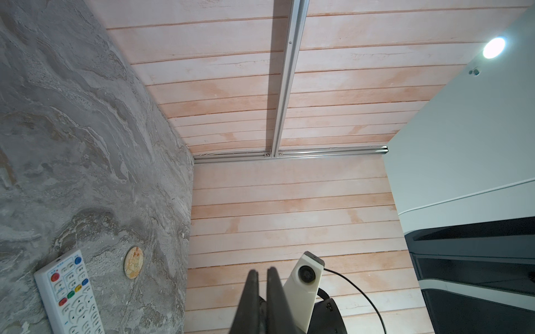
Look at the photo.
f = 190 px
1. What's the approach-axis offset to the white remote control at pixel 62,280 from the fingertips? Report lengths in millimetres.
about 96 millimetres
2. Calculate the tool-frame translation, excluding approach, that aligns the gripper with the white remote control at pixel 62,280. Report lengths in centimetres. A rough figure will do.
25 centimetres to the left, 13 centimetres down
